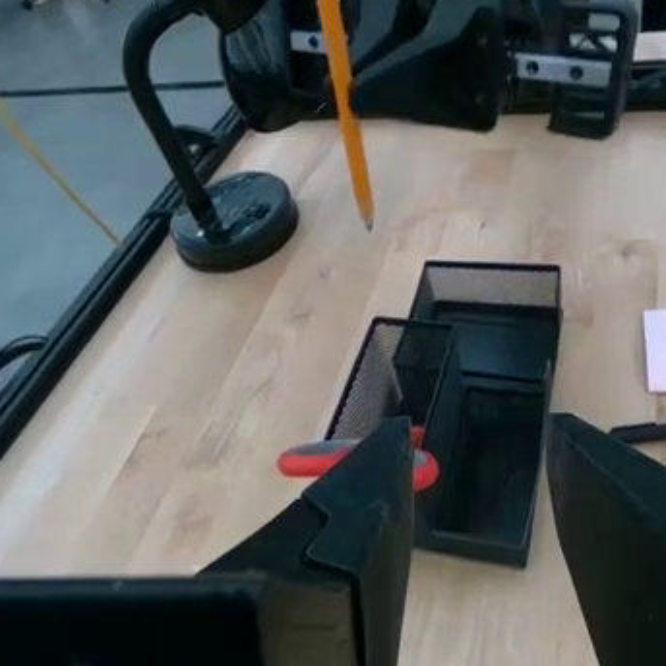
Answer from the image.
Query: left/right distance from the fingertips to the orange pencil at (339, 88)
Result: I'd say 0.040 m left.
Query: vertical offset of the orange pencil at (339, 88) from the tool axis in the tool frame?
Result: Shift 0.059 m up.
